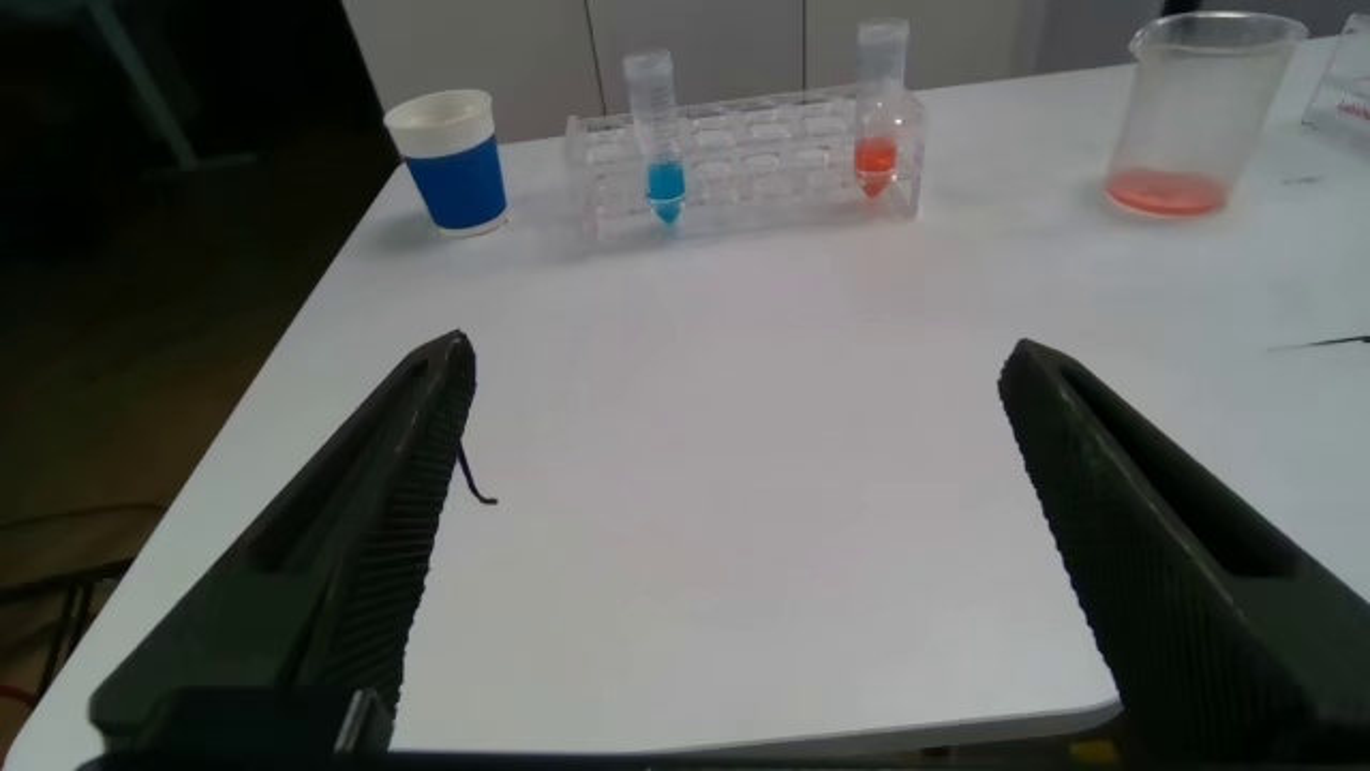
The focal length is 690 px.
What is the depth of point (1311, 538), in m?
0.266
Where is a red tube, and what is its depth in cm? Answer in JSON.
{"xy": [878, 118], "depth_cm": 45.4}
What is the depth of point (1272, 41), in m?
0.378
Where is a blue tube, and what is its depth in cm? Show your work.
Location: (656, 148)
Endpoints: (645, 52), (666, 226)
Size in pixels = √((666 − 645)² + (226 − 52)²) = 175 px
Real size ≈ 11.3 cm
Distance = focal length × real size ÷ size in pixels = 690 × 11.3 ÷ 175 = 44.6 cm
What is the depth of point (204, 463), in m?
0.371
